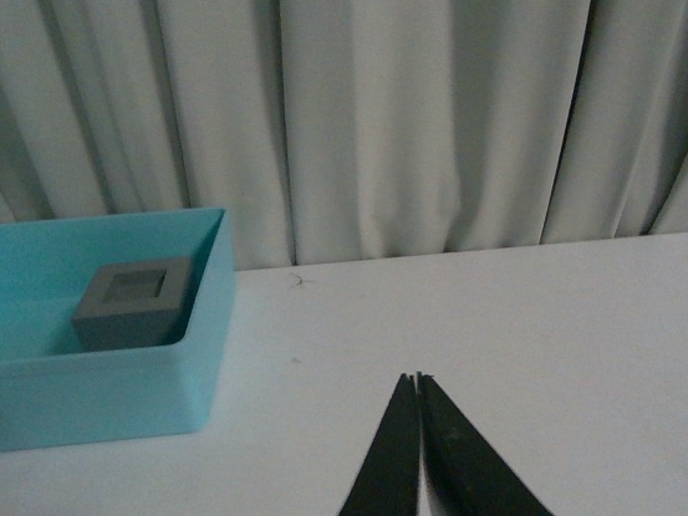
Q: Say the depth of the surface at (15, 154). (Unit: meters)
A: About 0.548 m from the camera.
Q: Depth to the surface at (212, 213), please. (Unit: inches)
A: The depth is 22.1 in.
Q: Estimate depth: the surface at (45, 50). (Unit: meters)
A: 0.486 m.
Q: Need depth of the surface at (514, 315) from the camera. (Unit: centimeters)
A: About 53.9 cm from the camera.
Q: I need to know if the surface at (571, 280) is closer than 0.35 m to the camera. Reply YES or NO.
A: NO.
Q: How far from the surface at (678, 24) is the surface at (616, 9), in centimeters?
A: Around 7.0 cm, point to point.
